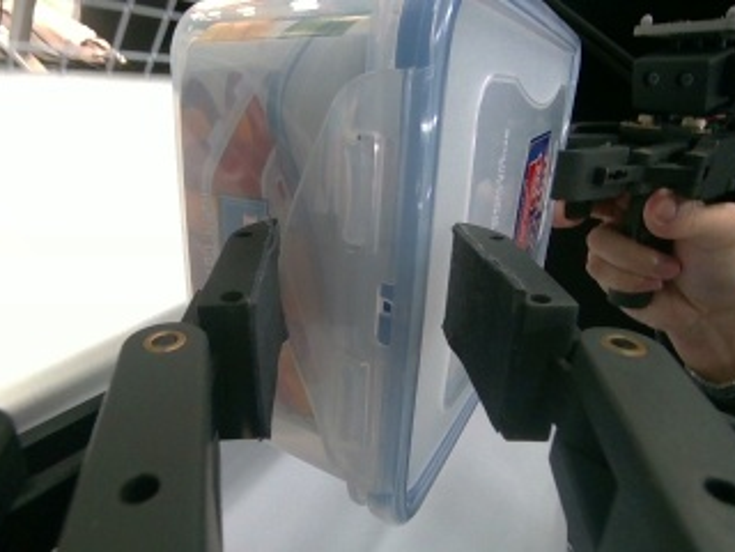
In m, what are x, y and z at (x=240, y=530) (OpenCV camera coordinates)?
(-0.087, 0.174, 0.333)

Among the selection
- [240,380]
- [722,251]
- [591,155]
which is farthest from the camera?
[722,251]

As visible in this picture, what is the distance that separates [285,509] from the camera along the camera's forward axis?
0.363 metres

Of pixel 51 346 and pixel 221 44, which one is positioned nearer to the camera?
pixel 221 44

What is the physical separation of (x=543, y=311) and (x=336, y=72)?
2.77 inches

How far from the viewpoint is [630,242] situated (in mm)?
307

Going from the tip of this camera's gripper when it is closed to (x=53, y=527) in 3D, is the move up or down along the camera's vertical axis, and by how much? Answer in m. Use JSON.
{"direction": "down", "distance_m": 0.027}

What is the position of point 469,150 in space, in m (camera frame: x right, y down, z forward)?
(0.033, -0.041, 0.164)

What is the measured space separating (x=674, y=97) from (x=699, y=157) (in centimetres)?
6.5

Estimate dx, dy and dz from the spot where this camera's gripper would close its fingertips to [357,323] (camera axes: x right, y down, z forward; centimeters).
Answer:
(-0.5, 0.6, 2.0)

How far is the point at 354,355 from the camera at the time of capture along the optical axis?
138mm

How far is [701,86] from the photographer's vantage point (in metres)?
0.274

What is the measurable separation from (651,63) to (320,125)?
0.257m

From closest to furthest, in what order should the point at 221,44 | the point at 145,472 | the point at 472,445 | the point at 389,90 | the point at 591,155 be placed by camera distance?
the point at 145,472 → the point at 389,90 → the point at 221,44 → the point at 591,155 → the point at 472,445

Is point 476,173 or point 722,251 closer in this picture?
point 476,173

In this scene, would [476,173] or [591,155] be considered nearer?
[476,173]

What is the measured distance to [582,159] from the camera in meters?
0.233

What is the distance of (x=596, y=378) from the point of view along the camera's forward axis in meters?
0.073

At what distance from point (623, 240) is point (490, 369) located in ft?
0.829

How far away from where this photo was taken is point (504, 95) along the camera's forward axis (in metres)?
0.183

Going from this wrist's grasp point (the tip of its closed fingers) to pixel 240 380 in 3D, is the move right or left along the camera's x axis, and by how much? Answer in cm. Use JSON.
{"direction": "left", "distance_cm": 2.4}

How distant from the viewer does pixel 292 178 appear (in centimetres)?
13.3

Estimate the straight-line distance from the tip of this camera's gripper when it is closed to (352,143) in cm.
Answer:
3.8

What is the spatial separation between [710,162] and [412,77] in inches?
8.46

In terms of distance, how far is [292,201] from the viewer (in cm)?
13.6

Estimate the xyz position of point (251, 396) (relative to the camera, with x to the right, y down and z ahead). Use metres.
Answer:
(-0.020, 0.021, 0.084)

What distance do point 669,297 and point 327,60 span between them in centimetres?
28.9
